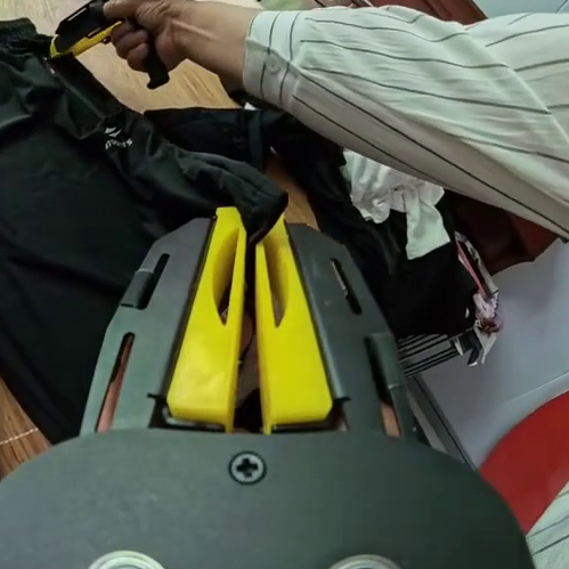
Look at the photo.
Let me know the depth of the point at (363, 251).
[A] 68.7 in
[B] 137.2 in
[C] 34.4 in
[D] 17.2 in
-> [C] 34.4 in
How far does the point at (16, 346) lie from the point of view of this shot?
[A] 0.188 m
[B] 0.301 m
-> [B] 0.301 m
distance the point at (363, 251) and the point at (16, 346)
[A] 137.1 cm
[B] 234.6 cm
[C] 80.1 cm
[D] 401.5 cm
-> [C] 80.1 cm
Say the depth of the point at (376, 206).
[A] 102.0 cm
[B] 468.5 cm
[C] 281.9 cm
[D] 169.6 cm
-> [A] 102.0 cm
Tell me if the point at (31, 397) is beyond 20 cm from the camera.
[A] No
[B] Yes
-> [B] Yes
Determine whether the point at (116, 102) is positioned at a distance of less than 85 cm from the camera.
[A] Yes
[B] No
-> [A] Yes
